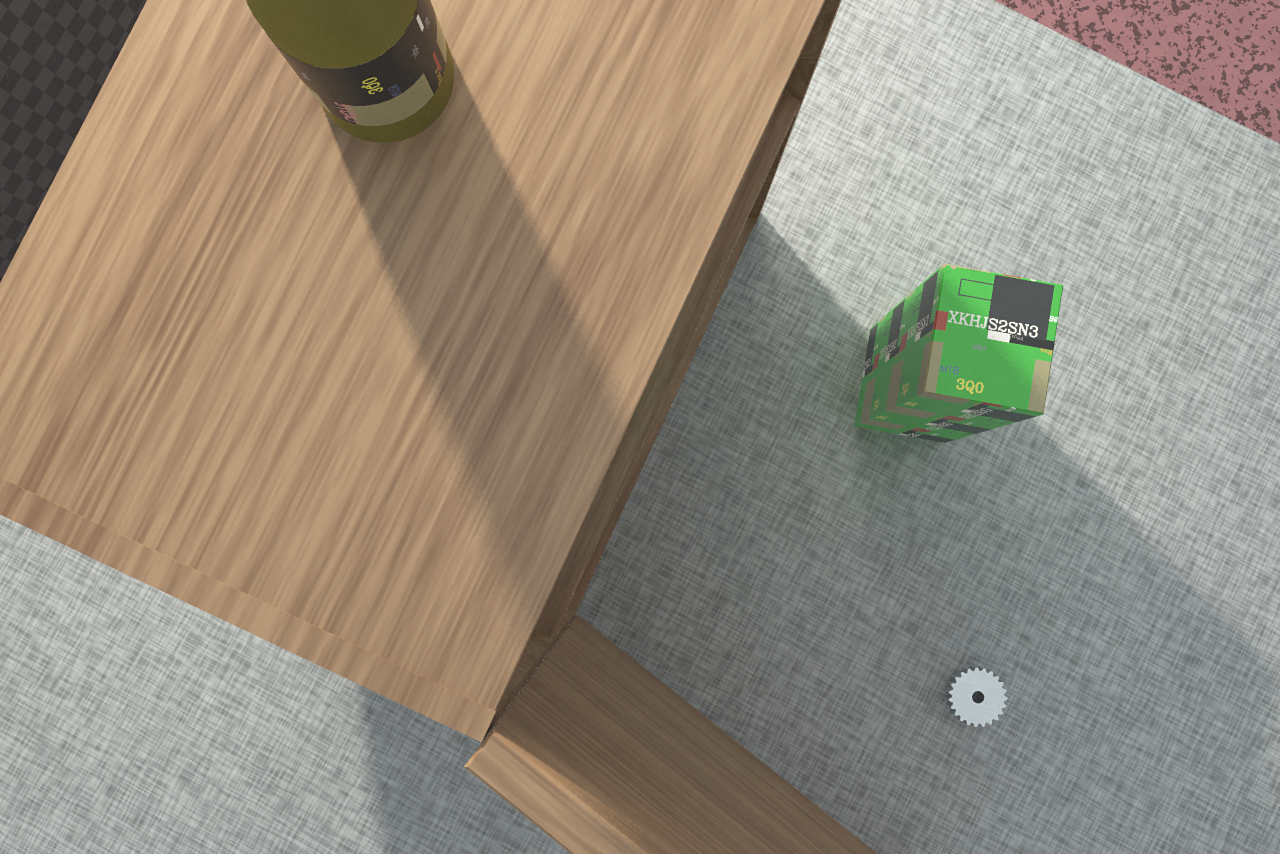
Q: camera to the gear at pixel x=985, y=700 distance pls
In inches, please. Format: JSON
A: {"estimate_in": 30.9}
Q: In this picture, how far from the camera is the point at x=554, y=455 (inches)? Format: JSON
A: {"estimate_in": 13.6}
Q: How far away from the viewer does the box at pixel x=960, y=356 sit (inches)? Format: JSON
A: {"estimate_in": 24.3}
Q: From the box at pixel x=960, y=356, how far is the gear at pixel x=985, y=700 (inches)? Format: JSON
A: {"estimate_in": 11.4}
